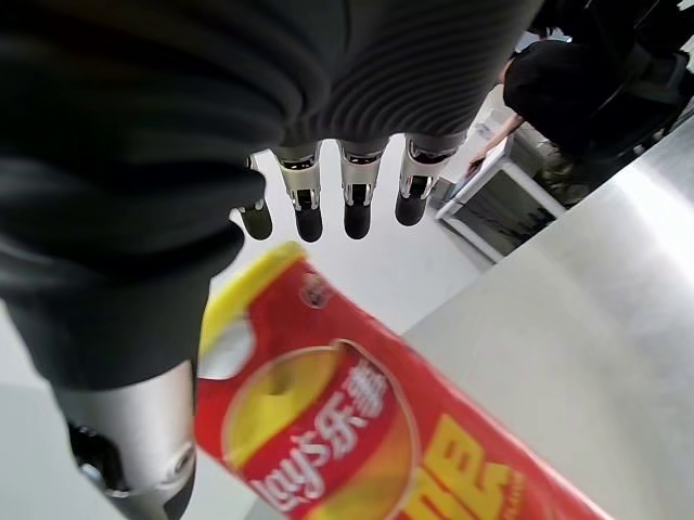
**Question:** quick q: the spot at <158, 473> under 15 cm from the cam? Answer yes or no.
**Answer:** Yes.

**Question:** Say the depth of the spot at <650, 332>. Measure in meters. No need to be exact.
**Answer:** Around 0.25 m.

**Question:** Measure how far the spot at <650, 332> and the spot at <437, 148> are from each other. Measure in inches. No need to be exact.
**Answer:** Around 10 in.

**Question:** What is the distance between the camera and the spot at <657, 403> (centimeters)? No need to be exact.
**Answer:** Around 21 cm.

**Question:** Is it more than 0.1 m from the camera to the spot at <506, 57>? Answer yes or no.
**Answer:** No.

